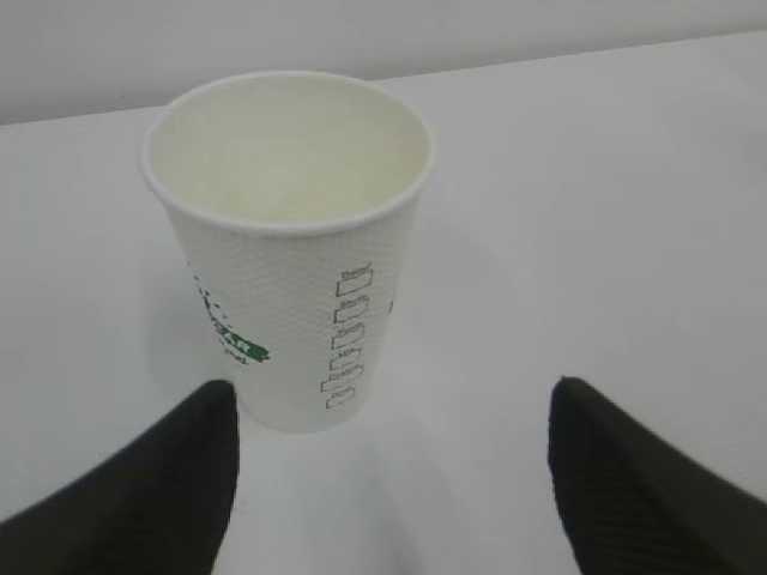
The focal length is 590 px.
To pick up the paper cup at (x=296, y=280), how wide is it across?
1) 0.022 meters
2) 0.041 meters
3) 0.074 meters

3

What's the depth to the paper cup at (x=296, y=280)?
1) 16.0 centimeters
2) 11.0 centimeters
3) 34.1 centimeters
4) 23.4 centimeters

1

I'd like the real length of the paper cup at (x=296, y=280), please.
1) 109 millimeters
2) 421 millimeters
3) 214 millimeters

1

